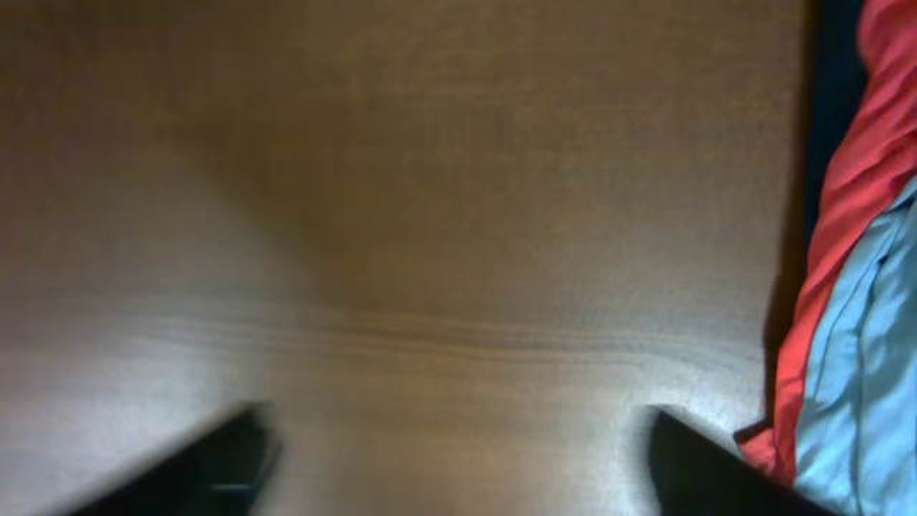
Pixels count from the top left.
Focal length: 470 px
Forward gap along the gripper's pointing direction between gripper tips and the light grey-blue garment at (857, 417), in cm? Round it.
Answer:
About 14 centimeters.
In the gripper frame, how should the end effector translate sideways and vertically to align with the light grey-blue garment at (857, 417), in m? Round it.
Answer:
Move the gripper 0.23 meters right and 0.13 meters down.
